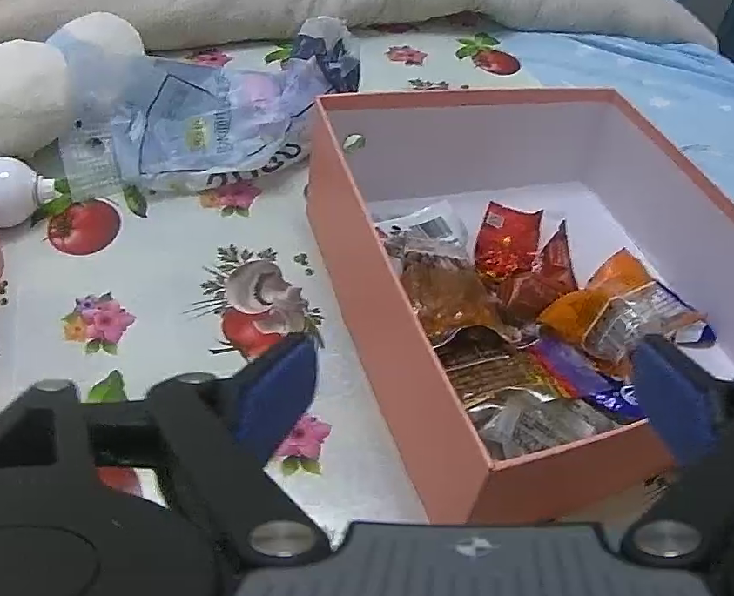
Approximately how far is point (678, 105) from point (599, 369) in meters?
0.568

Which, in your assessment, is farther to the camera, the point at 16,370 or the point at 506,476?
the point at 16,370

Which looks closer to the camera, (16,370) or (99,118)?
(16,370)

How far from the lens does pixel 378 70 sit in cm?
77.6

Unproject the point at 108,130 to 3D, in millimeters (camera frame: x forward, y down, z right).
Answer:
(571, -148, -250)

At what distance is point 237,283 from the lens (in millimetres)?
526

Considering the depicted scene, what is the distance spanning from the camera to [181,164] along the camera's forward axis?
0.574 m

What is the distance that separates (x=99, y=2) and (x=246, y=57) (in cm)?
19.9

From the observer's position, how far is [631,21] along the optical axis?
36.34 inches

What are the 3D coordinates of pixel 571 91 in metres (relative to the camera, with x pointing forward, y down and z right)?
(0.585, -0.198, 0.196)

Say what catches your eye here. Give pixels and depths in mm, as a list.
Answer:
- open pink box (662, 249): 574 mm

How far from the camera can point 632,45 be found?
36.00 inches

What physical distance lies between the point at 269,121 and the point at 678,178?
384 mm

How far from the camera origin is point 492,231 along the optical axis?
0.581 m

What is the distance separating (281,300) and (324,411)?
4.35 inches

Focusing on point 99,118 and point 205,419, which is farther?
point 99,118

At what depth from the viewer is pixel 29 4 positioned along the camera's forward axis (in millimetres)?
631

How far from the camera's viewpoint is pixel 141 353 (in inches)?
18.28
